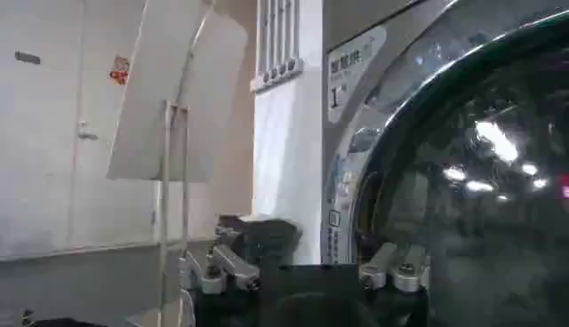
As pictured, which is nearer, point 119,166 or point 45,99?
point 119,166

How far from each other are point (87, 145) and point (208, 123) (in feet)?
7.013

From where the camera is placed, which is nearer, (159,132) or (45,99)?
(159,132)

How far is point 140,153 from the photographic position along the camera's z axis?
4.505 feet

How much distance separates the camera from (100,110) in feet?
9.888

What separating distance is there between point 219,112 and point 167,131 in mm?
314

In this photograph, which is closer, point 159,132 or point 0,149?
point 159,132

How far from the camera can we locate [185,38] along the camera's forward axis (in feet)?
4.516

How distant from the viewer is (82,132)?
9.647 feet

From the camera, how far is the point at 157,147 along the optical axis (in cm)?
143.0

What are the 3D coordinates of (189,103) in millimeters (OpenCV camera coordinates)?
(-496, -332, 1486)

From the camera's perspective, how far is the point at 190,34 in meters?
1.388

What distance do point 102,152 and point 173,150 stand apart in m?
2.106

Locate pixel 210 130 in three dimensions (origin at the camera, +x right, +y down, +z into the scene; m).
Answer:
(-0.425, -0.214, 1.610)

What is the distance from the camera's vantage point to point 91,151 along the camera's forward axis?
3012mm

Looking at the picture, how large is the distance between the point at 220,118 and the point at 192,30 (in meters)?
0.456

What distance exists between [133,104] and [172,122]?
0.630ft

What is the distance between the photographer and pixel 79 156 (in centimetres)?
295.5

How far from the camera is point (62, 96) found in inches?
112.03

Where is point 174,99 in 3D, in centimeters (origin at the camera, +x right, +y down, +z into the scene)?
(-54.9, -33.6, 142.4)

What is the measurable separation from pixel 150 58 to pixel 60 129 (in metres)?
2.253
